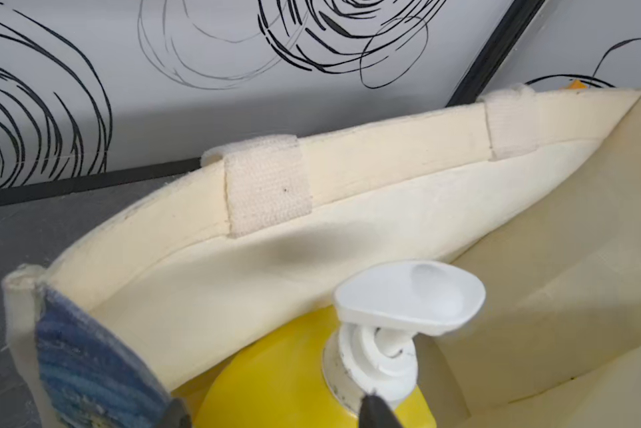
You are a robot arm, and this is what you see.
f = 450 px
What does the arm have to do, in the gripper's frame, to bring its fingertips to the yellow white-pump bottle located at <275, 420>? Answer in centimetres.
right 0, down 9 and forward 6
